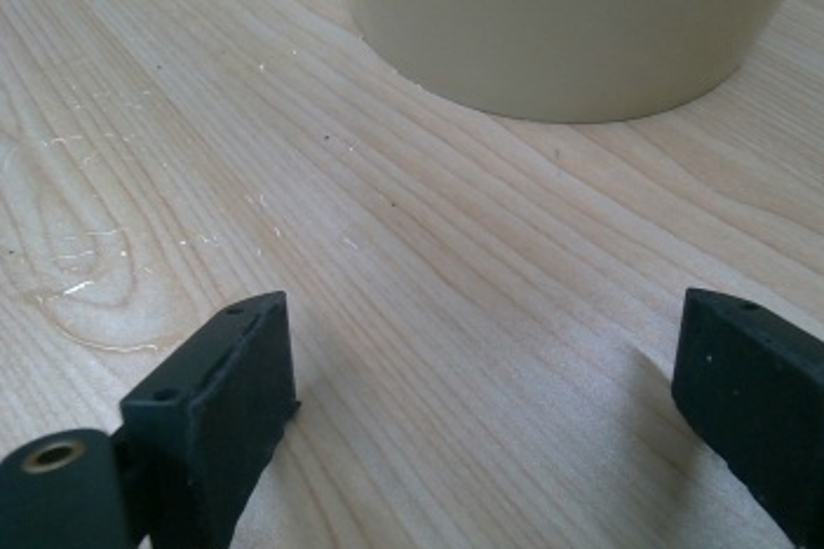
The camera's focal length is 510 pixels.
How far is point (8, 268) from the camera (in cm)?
11.7
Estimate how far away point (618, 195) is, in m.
0.127
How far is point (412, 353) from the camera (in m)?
0.107
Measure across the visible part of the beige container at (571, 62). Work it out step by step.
True size ≈ 9.7 cm
Edge pixels: (390, 61), (740, 61)
Size in pixels = 740 − 390 = 350 px
